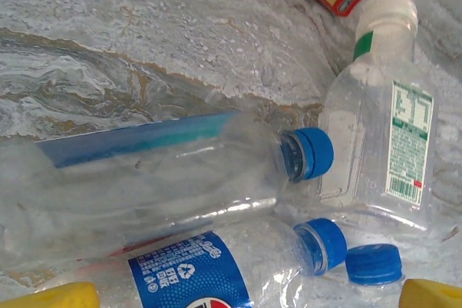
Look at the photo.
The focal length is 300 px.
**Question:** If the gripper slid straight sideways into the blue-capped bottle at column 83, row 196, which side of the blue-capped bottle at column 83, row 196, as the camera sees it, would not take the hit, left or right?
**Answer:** Left

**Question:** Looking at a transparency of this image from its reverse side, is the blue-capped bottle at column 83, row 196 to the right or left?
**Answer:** Right

